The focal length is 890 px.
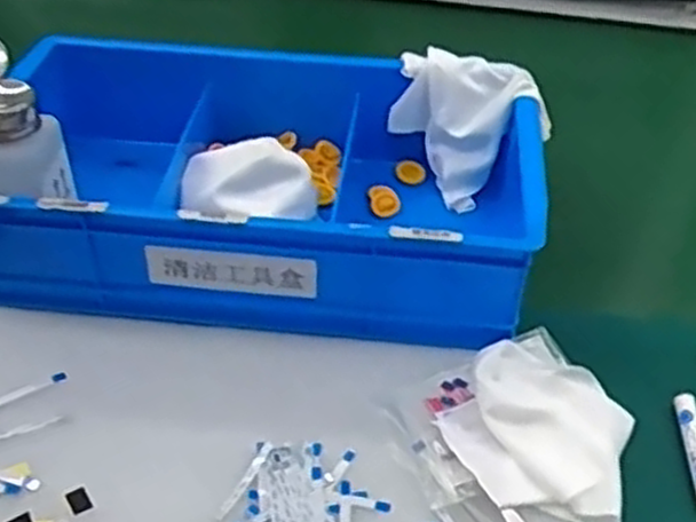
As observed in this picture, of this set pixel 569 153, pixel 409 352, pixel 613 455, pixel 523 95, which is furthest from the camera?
pixel 569 153

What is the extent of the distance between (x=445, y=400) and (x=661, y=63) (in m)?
0.516

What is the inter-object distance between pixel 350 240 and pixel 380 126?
0.183 m

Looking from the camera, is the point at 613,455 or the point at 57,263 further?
the point at 57,263

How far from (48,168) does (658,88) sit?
0.609m

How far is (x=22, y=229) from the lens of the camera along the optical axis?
53.9 centimetres

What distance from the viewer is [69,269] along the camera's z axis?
1.824ft

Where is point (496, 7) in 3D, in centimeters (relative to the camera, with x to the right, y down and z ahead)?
(15.4, -26.3, 92.2)

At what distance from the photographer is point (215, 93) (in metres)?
0.658

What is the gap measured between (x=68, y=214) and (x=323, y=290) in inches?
6.20

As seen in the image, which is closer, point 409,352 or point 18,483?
point 18,483

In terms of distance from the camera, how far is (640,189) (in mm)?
946

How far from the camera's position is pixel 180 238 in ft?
1.713

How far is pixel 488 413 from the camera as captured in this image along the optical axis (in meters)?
0.481

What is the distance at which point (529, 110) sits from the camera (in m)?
0.598

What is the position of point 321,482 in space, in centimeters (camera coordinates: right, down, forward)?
(-1.4, 11.7, 47.1)

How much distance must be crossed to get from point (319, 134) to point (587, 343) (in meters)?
0.268

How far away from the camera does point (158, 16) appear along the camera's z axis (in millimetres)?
1072

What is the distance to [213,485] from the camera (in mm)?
474

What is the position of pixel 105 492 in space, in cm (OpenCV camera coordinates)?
(-12.9, 12.4, 47.5)

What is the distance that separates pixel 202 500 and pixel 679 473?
0.835ft

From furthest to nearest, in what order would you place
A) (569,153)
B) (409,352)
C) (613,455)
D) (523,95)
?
(569,153)
(523,95)
(409,352)
(613,455)

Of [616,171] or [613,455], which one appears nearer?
[613,455]
